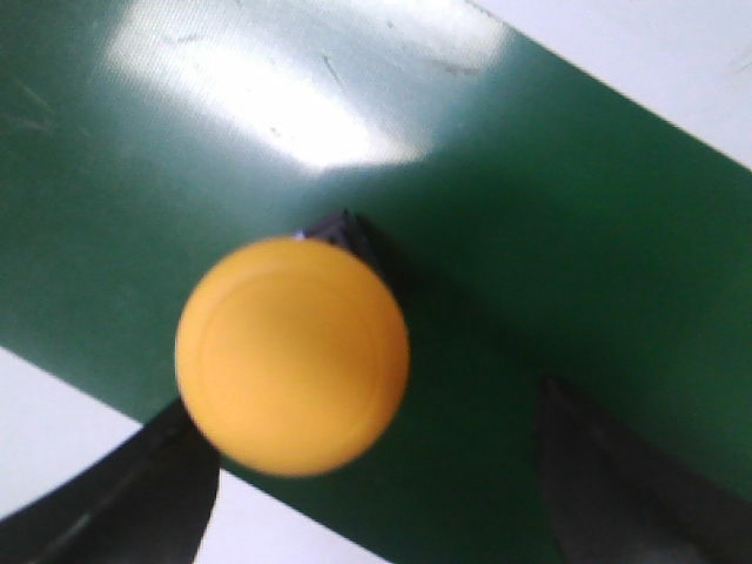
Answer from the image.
| width of the yellow button located at (294, 357) | 3cm |
